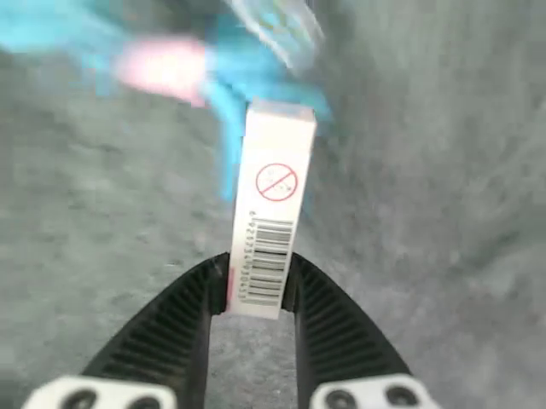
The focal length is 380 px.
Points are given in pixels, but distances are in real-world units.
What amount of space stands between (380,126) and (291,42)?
50 mm

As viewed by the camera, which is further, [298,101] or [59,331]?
[59,331]

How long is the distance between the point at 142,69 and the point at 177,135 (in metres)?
0.028

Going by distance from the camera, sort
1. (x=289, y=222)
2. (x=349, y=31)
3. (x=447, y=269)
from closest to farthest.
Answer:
(x=289, y=222) < (x=349, y=31) < (x=447, y=269)

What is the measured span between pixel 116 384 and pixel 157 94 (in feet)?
0.374

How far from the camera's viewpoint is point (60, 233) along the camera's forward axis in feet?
0.564

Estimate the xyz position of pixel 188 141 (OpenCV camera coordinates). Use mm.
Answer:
(-39, -26, 161)

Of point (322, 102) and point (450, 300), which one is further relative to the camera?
point (450, 300)

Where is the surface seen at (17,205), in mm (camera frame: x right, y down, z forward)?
(-115, 0, 167)

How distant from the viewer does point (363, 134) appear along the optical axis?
0.163 metres

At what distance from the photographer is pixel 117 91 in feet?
0.504

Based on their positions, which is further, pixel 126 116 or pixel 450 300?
pixel 450 300

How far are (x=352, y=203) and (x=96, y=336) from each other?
14.0cm

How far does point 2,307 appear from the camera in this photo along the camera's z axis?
18.3 centimetres

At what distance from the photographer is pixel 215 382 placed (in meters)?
0.200

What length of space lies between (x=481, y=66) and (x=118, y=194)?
6.30 inches

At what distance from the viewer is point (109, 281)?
18.1 centimetres

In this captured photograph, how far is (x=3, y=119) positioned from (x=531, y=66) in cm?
21.5

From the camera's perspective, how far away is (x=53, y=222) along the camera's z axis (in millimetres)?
170

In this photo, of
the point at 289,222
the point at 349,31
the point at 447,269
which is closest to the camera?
the point at 289,222

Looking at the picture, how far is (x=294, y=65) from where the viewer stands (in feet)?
0.501

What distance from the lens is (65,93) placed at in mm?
153

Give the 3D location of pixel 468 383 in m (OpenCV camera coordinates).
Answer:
(0.099, 0.095, 0.204)
